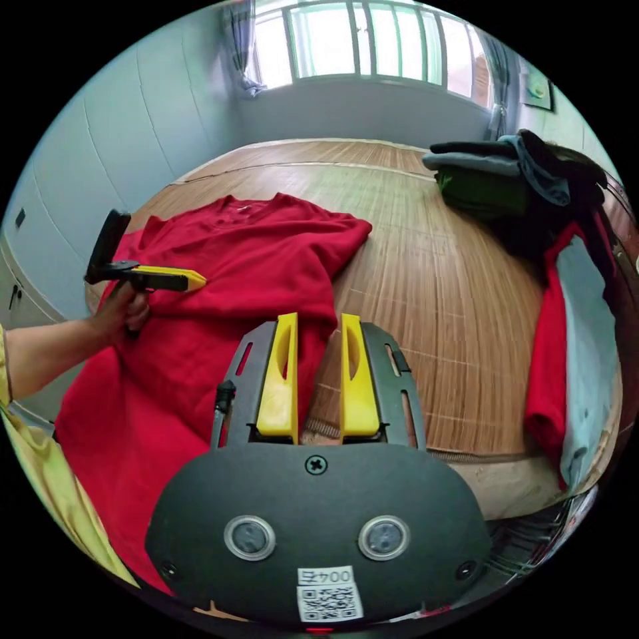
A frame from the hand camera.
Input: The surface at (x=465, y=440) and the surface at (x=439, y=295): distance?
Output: ~18.6 centimeters
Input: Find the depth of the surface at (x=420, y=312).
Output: ~21.6 centimeters
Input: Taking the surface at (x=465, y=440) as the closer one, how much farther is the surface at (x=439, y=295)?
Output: ~9.4 centimeters
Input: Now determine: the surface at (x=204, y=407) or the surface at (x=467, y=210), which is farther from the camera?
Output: The surface at (x=467, y=210)
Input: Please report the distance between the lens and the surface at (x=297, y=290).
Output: ~20.6 centimeters
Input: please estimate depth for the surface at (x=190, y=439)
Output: ~15.4 centimeters
